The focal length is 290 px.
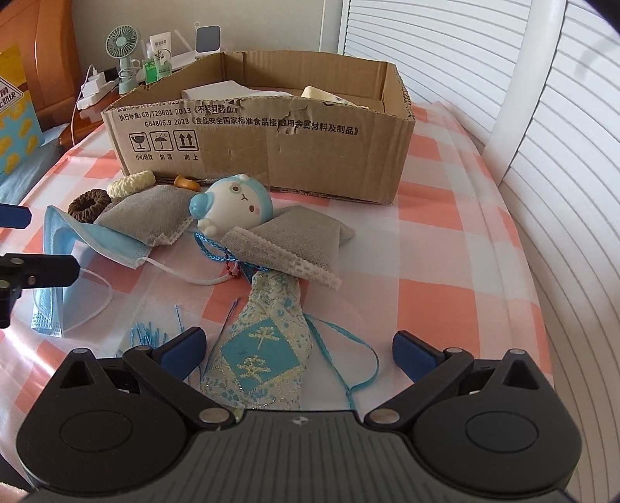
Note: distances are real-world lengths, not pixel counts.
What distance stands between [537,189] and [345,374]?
0.31 metres

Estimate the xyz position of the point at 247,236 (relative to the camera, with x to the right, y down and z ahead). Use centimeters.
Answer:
(-2.8, -1.5, 15.0)

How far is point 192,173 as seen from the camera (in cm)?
22.4

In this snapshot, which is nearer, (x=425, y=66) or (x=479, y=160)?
(x=479, y=160)

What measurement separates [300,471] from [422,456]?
2.3 centimetres

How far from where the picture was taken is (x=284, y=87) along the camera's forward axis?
1.208ft

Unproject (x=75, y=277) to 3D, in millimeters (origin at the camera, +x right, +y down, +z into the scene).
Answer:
(-131, 7, 132)

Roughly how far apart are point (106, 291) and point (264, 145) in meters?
0.15

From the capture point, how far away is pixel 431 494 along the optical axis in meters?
0.03

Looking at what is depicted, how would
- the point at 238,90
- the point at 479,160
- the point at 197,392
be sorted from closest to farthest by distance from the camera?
1. the point at 197,392
2. the point at 479,160
3. the point at 238,90

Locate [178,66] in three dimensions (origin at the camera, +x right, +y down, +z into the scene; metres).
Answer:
(-0.348, -0.573, 0.631)

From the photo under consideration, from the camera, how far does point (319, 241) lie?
155 millimetres

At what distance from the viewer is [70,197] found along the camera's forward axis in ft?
0.75

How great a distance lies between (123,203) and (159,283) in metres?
0.08

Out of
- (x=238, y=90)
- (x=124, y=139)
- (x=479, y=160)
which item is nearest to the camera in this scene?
(x=124, y=139)

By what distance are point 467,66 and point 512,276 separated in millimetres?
380

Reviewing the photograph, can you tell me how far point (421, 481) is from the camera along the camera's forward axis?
36 millimetres

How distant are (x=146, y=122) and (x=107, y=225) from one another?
87 millimetres

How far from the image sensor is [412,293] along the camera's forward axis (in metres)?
0.17

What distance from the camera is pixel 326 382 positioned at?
136 millimetres

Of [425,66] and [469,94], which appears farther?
[425,66]

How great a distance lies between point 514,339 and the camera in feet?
0.48

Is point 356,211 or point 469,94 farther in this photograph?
point 469,94
